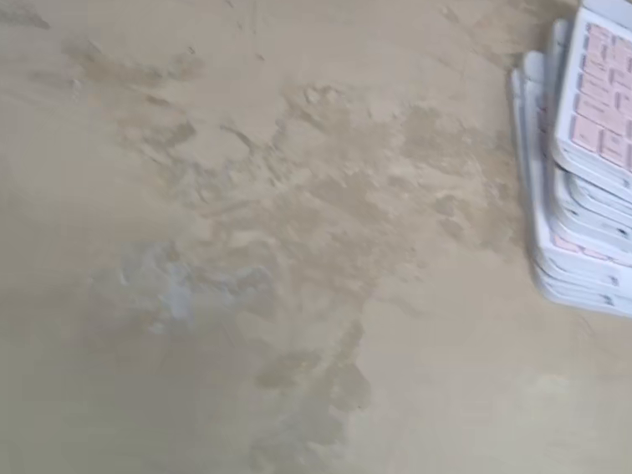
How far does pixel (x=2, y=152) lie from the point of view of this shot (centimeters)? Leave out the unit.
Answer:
24.5
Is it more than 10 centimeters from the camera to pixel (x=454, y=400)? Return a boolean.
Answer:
True
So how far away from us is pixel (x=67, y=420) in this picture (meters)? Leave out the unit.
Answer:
0.206
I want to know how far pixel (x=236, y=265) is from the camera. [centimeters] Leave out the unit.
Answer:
24.1
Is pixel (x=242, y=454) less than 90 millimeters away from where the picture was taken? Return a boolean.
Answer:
False
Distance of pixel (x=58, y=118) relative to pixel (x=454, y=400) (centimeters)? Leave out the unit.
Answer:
21.1
